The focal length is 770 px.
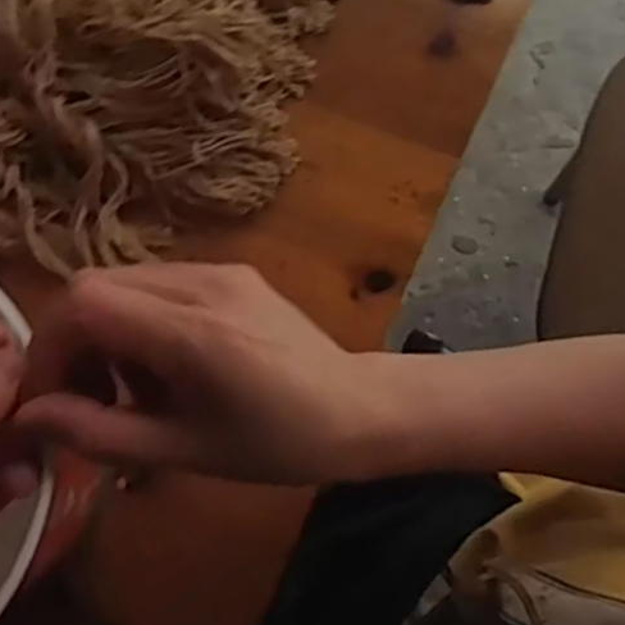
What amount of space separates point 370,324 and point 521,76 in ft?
2.890

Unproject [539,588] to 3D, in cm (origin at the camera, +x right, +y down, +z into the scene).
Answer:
(8.5, 10.2, 30.3)

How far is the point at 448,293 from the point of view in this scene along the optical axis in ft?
3.587

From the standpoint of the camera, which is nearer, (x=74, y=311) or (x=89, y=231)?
(x=74, y=311)

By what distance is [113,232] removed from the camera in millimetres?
403

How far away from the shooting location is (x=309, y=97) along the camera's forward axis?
43.3 centimetres

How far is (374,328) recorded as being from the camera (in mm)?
412

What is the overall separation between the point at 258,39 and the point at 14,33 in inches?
4.83

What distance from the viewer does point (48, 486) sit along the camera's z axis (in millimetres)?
266

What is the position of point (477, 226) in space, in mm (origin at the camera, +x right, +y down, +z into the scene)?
(244, -130, 1141)

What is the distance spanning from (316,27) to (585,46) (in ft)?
2.993

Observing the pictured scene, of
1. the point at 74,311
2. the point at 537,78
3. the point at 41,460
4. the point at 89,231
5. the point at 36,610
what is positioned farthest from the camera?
the point at 537,78

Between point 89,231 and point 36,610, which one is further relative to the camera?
point 89,231

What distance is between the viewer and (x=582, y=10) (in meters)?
1.181

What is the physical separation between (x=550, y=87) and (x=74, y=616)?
1064 millimetres

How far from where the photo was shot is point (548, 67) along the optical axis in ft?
3.857

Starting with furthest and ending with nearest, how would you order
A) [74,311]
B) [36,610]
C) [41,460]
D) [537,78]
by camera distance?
1. [537,78]
2. [36,610]
3. [41,460]
4. [74,311]

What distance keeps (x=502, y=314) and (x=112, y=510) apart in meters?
0.813

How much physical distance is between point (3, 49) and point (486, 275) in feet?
2.759

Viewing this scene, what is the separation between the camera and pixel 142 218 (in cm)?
41.5

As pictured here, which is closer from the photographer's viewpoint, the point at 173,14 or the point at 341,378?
the point at 341,378

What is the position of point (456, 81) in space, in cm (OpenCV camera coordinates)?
(8.4, -13.5, 43.9)

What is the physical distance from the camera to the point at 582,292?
70.3cm
